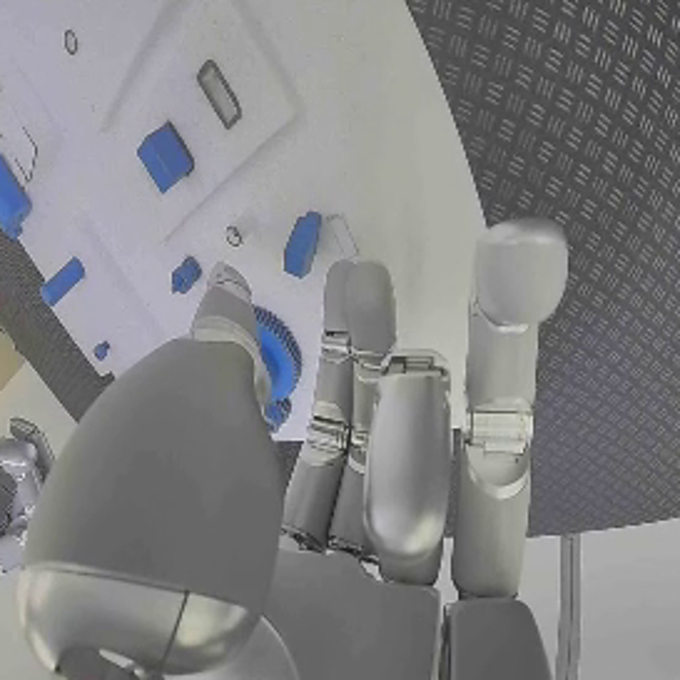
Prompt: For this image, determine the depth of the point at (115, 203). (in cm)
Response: 17.6

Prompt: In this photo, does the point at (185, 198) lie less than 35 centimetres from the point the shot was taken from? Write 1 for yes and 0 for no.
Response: 1

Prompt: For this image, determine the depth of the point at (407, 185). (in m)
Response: 0.136

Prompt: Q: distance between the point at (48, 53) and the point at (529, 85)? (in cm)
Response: 24.1

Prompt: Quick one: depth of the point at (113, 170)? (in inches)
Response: 6.4

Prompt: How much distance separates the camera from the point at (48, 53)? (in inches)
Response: 4.7

